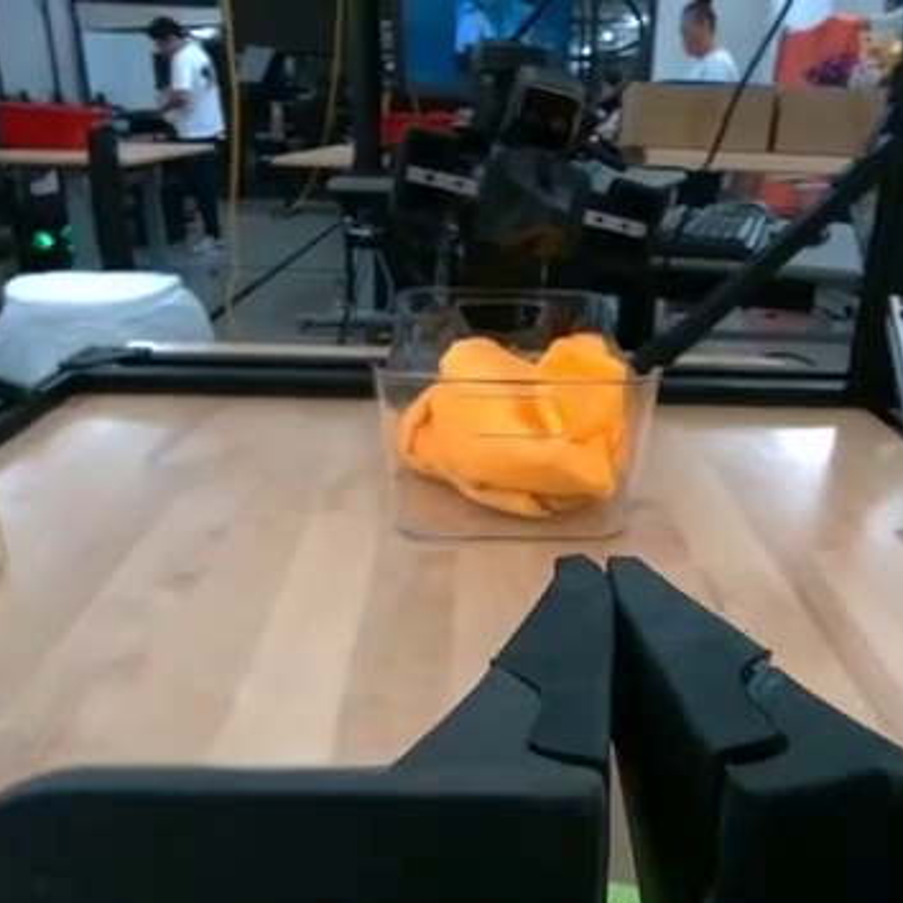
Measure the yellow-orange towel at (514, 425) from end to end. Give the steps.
Real span ≈ 14.3 cm
Endpoints: (401, 425), (626, 425)
Span in pixels = 626 - 401 = 225 px
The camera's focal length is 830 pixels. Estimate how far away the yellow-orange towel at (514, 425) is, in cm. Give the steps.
Depth = focal length * real span / span in pixels = 830 * 14.3 / 225 = 52.8 cm
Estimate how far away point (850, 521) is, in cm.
55.2
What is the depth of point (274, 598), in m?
0.443
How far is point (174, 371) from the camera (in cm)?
76.2
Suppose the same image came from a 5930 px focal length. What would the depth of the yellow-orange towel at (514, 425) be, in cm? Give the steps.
Depth = focal length * real span / span in pixels = 5930 * 14.3 / 225 = 376.9 cm
